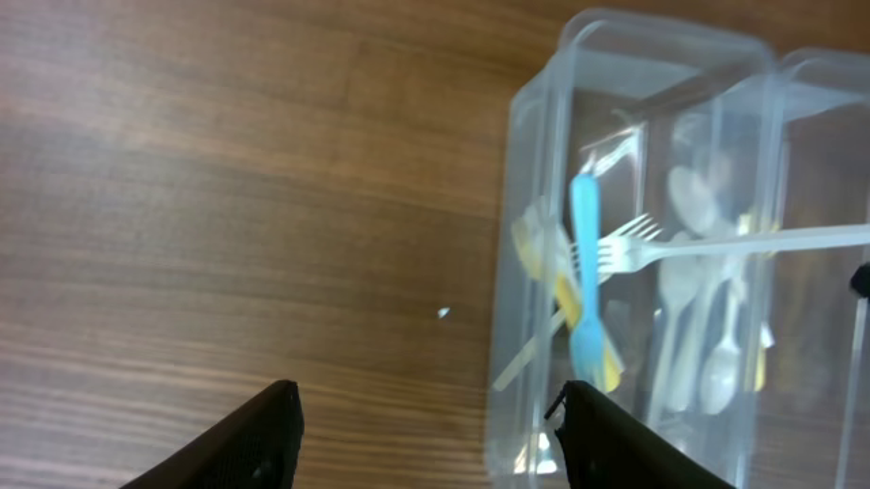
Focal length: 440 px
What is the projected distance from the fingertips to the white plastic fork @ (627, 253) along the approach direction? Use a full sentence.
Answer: In the gripper's forward direction, the gap from the tips to the white plastic fork @ (627, 253) measures 9.2 in.
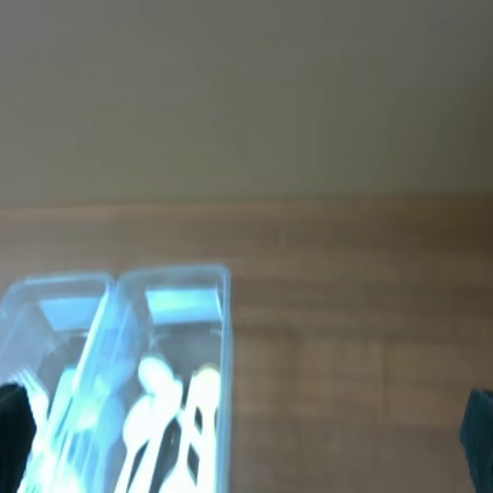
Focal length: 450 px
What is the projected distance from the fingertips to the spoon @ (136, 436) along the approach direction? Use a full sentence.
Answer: In the gripper's forward direction, the gap from the tips to the spoon @ (136, 436) measures 10.5 in.
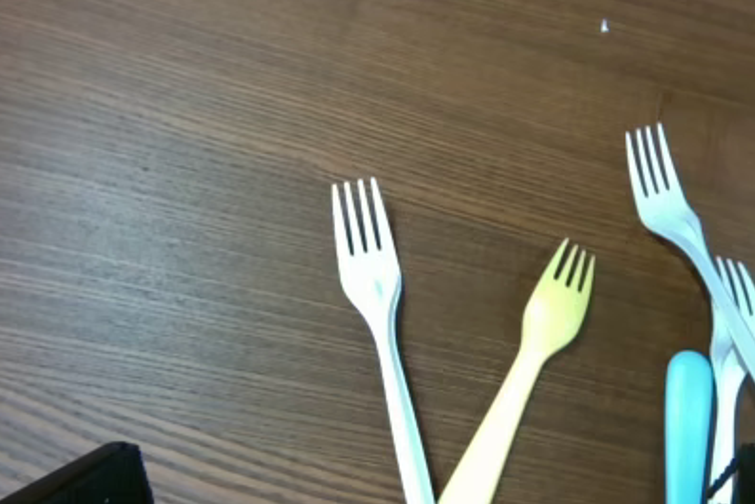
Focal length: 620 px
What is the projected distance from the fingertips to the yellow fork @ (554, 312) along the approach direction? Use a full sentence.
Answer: In the gripper's forward direction, the gap from the tips to the yellow fork @ (554, 312) measures 6.5 in.
